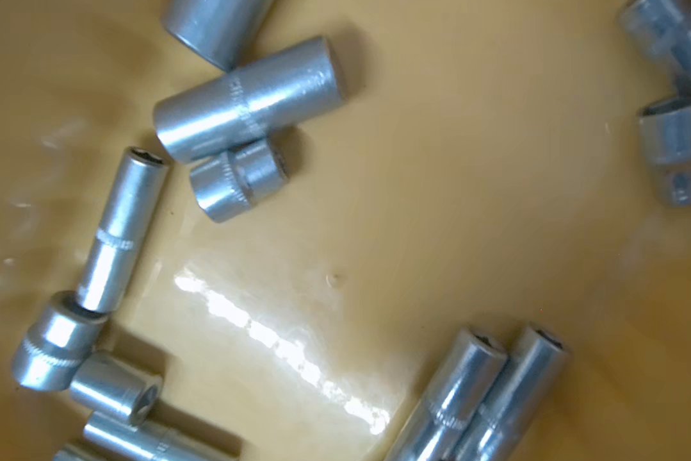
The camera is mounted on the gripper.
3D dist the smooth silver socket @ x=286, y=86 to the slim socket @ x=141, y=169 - 2 in
